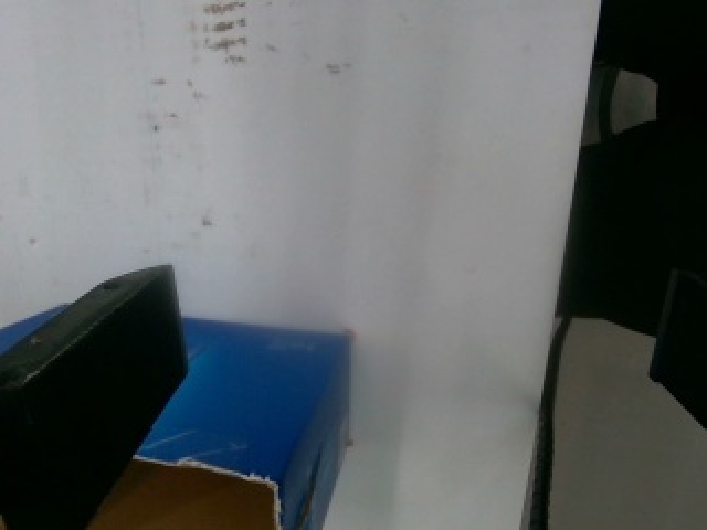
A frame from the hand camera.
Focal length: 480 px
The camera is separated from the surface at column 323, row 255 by 35.4cm.
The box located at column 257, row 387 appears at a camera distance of 29.2cm.
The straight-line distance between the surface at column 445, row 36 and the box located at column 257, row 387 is 24.9cm.
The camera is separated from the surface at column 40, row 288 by 40.5cm.
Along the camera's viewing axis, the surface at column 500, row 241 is 32.9cm out.
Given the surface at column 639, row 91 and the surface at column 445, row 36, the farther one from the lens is the surface at column 639, row 91.
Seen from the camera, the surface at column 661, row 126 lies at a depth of 43.1cm.
